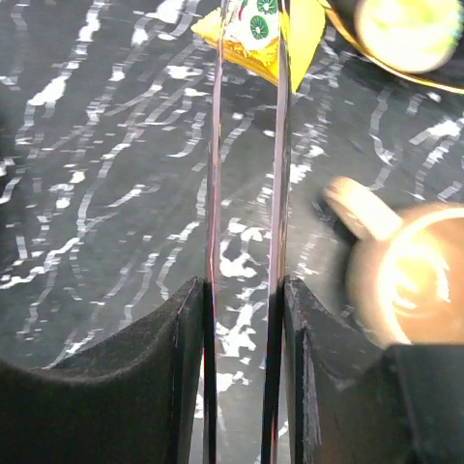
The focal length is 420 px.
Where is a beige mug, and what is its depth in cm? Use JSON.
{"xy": [445, 280], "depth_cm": 29.3}
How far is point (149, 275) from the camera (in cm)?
30.8
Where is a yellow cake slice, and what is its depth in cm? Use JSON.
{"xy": [256, 34], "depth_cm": 19.0}
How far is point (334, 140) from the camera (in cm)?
31.0
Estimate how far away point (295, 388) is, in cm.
9.9
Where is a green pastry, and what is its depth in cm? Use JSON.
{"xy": [408, 29], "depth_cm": 27.1}
